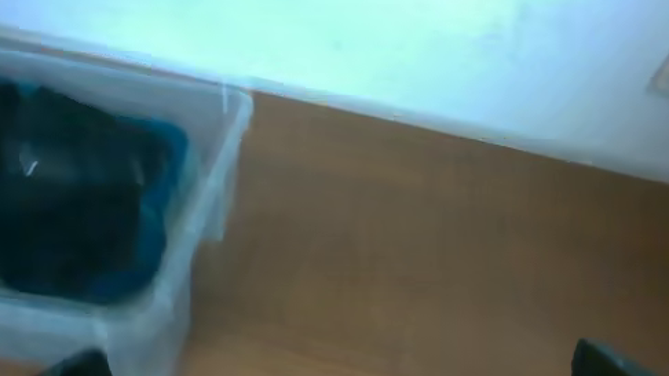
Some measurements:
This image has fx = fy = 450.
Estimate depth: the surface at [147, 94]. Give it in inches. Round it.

About 18 inches

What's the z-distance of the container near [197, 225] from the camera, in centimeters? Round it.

About 32 centimeters

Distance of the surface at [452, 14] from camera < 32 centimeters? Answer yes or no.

No

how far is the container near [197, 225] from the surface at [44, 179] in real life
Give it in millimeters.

About 115 millimeters

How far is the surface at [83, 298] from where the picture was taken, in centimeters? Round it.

About 30 centimeters

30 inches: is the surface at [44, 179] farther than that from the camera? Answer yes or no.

No

